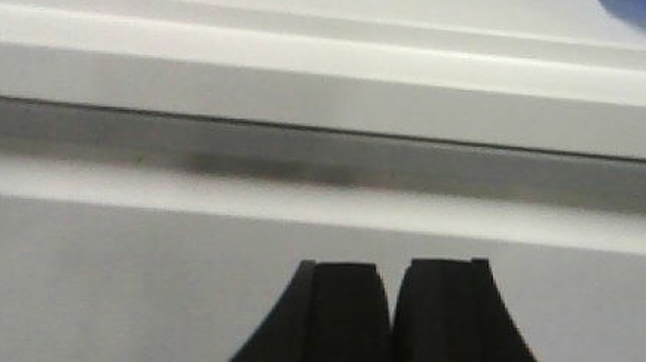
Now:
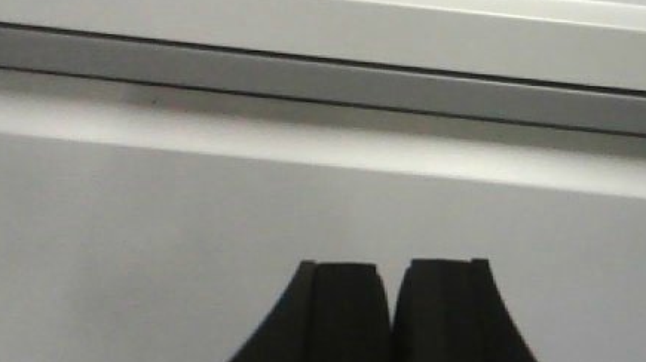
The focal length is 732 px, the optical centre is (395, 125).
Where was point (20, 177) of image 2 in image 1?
[7, 238]
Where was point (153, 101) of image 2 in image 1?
[141, 164]
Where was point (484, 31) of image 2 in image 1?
[475, 104]
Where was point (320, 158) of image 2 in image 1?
[310, 219]
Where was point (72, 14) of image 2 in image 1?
[55, 87]
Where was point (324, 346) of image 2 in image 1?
on the gripper
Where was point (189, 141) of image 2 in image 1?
[178, 204]
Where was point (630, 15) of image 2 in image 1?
[621, 86]
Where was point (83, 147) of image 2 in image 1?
[71, 211]
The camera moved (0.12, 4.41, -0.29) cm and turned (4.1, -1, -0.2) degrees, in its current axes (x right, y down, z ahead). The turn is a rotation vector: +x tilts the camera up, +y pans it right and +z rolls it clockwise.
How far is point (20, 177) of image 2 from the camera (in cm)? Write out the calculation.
Match in image 1: (7, 238)
Lens distortion: small
Corrected for the turn = (7, 238) rotated by (-4.1, 1, 0.2) degrees = (18, 290)
Disparity in y = 290 - 177 = 113 px
Pixels from centre = 290 - 125 = 165 px
Depth = (focal length * move down - pixels from centre * move ahead) / disparity = (732 * 4.41 - 165 * (-0.29)) / 113 = (3228.12 - (-47.85)) / 113 = 3275.97 / 113 = 29.0 cm
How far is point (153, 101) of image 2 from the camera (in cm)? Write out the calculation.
Match in image 1: (141, 164)
Lens distortion: small
Corrected for the turn = (141, 164) rotated by (-4.1, 1, 0.2) degrees = (153, 216)
Disparity in y = 216 - 101 = 115 px
Pixels from centre = 216 - 125 = 91 px
Depth = (focal length * move down - pixels from centre * move ahead) / disparity = (732 * 4.41 - 91 * (-0.29)) / 115 = (3228.12 - (-26.39)) / 115 = 3254.51 / 115 = 28.3 cm
